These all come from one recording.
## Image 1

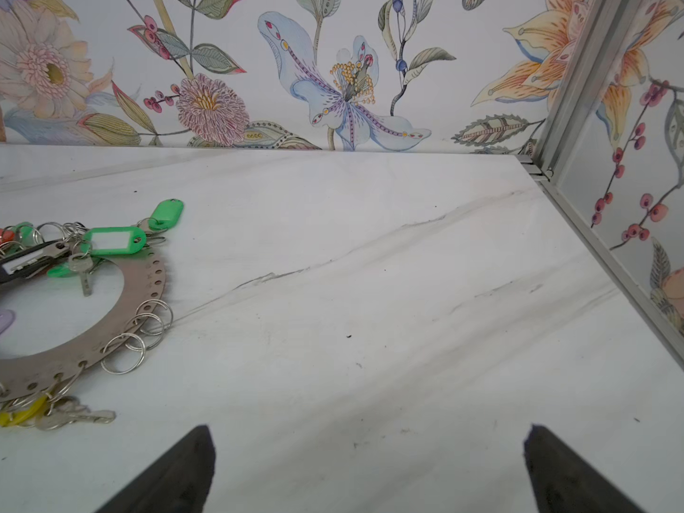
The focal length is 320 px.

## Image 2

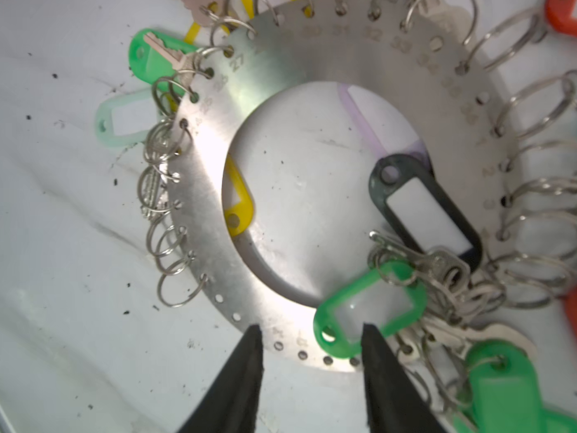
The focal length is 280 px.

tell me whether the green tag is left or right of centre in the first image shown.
left

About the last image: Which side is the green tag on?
right

